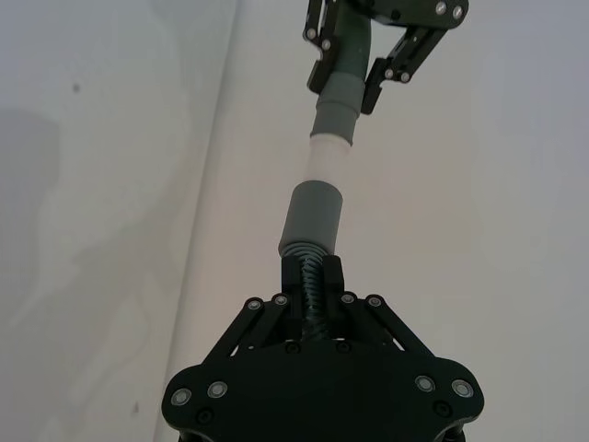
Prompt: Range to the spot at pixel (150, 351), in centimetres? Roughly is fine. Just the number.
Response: 31

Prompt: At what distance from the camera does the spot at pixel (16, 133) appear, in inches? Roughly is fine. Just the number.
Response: 9

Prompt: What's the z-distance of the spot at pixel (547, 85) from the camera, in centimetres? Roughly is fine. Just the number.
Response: 45

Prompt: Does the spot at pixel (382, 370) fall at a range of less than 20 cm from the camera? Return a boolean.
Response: true

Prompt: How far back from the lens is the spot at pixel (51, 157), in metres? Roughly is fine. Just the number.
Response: 0.24

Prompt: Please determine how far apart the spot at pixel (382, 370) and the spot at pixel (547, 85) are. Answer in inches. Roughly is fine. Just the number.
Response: 19

